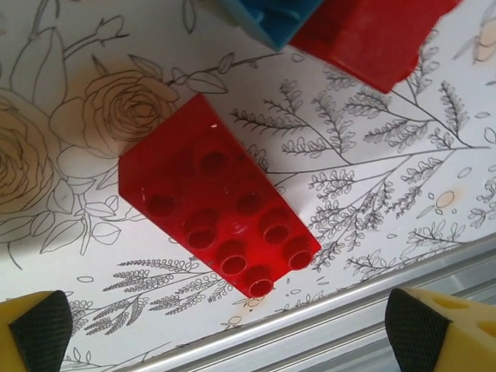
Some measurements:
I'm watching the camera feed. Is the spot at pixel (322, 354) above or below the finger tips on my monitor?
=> below
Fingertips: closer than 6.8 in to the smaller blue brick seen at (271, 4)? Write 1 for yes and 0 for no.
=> 1
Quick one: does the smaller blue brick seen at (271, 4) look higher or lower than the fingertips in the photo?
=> higher
